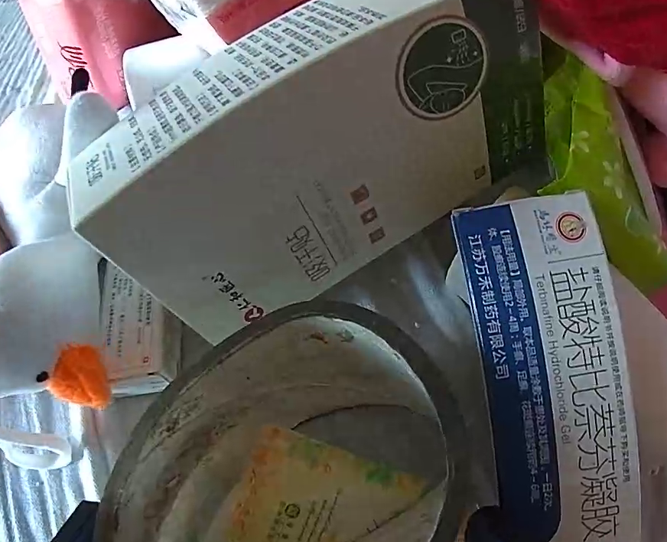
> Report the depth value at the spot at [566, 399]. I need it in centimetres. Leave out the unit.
10.1
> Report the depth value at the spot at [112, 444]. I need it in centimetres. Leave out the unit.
13.8
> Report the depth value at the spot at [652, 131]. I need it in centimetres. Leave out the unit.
17.1
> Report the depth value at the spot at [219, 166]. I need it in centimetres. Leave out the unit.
10.6
